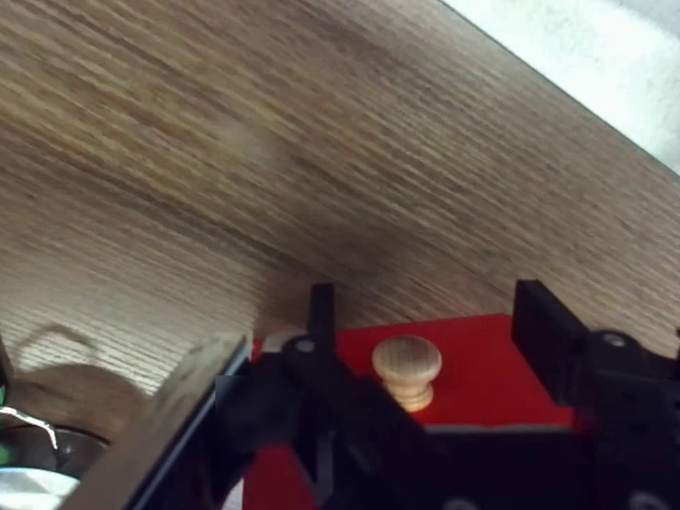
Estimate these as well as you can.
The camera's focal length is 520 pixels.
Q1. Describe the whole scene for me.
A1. A wrist-camera view looks down at a brown wood-grain surface, with black gripper parts reaching in along the bottom. Between the jaws there's a light wooden knob against a flat red surface. A pale area fills the top right corner, and part of a shiny round item shows at the bottom left.

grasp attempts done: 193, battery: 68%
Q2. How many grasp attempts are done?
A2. 193 grasp attempts

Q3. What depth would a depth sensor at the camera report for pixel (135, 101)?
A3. 18.6cm

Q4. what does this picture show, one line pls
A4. A black gripper with its jaws on either side of a small wooden knob on a red surface, with brown wood grain behind it.

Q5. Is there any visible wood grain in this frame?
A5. Yes, there is.

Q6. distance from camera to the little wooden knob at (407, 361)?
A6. 16.5cm

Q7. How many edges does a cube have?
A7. A cube has 12 edges.

